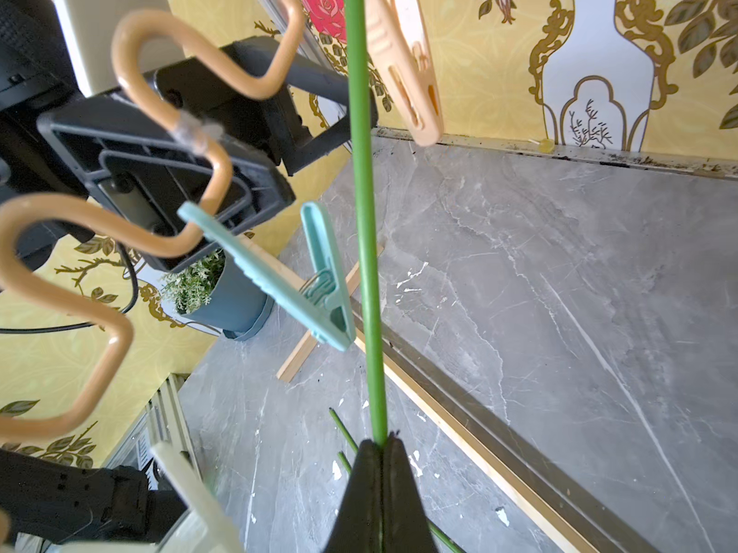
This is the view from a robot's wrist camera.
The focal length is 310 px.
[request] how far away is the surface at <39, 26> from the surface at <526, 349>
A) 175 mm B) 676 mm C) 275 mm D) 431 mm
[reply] D)
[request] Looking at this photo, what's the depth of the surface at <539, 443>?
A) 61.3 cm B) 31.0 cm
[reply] B)
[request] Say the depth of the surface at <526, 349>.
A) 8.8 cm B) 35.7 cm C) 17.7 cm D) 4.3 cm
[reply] B)
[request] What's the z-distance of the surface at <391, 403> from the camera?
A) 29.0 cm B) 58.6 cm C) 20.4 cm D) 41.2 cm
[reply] D)
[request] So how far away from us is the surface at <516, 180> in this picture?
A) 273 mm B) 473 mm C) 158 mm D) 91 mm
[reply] B)
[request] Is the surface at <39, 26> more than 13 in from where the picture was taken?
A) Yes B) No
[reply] B)
